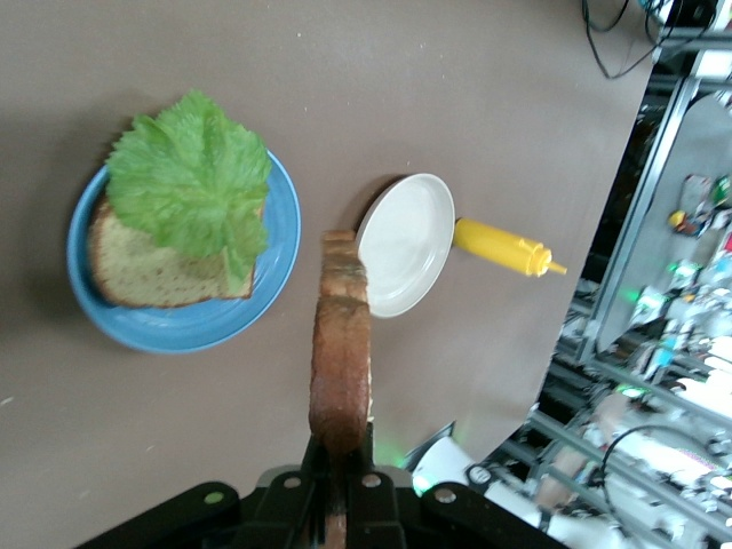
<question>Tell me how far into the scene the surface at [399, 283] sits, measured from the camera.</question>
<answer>66.7 centimetres</answer>
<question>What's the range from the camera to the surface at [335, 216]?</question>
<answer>52.5 centimetres</answer>
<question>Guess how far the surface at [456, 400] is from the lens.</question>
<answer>104.2 centimetres</answer>
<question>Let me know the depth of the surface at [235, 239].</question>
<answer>37.9 centimetres</answer>
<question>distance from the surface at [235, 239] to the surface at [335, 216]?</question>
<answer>16.9 centimetres</answer>
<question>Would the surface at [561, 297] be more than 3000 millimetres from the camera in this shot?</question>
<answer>nope</answer>
